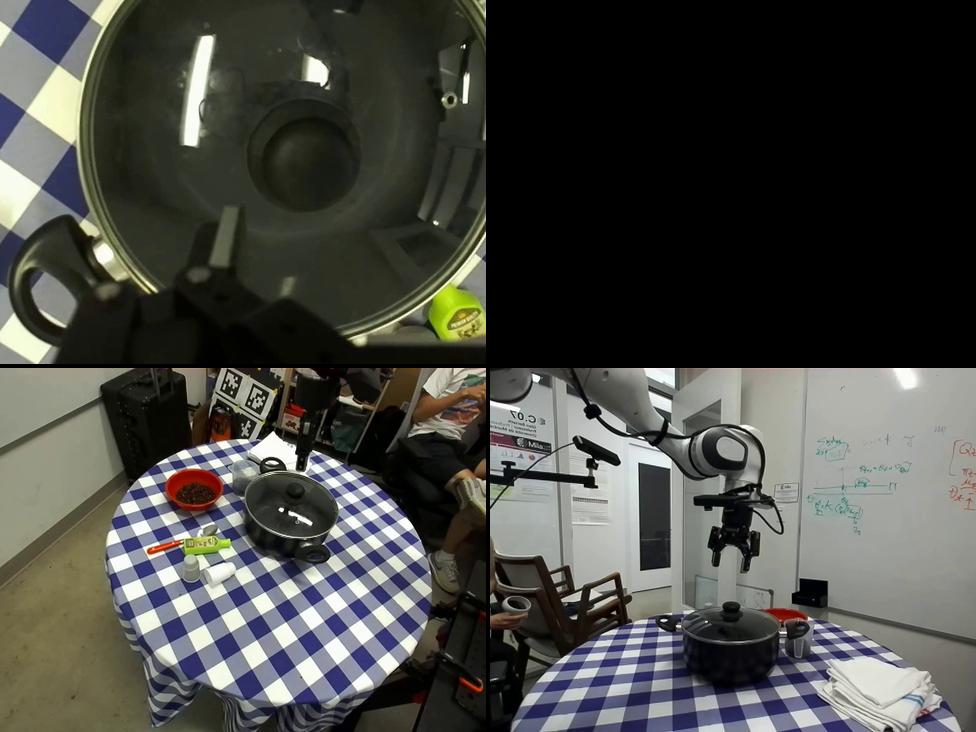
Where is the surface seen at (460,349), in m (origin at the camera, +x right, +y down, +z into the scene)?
(0.042, 0.032, 0.094)

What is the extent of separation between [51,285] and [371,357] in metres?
0.397

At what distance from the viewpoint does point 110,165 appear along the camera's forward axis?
305 millimetres

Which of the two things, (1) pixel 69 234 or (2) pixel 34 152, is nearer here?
(1) pixel 69 234

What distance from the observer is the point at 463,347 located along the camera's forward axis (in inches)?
3.71

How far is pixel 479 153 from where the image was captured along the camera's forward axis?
28.8cm

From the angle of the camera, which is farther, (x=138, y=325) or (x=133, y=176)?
(x=133, y=176)

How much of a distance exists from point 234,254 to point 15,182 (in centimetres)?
33.6

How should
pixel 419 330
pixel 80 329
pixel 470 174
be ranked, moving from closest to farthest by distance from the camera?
pixel 80 329 < pixel 470 174 < pixel 419 330

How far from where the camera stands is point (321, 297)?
334 millimetres

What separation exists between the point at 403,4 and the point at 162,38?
0.455ft

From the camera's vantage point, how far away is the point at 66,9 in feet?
1.247

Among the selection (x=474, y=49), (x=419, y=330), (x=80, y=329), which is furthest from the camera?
(x=419, y=330)

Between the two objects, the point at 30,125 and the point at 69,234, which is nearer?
the point at 69,234

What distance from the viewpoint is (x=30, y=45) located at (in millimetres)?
388

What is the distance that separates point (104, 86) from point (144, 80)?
2.3cm

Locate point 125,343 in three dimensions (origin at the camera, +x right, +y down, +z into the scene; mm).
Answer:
(-22, 30, 96)

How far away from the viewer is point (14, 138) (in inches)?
15.95

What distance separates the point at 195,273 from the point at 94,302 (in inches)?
0.89

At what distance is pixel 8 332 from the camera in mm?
445

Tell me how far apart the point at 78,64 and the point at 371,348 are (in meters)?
0.357

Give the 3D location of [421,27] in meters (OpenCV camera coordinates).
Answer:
(0.104, -0.090, 0.281)

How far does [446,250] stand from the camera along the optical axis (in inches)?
11.98
